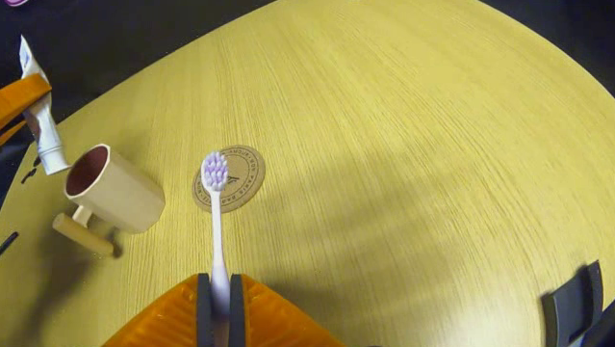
1. How much distance lies between the tan cup seen at (114, 187) and the round coaster seen at (236, 178), point to point? (in centimetres)
12.4 centimetres
2. The round coaster seen at (236, 178) vs the tan cup seen at (114, 187), which is nearer the lens?
The tan cup
3. Pick the farther one: pixel (204, 138) or pixel (87, 124).
Pixel (87, 124)
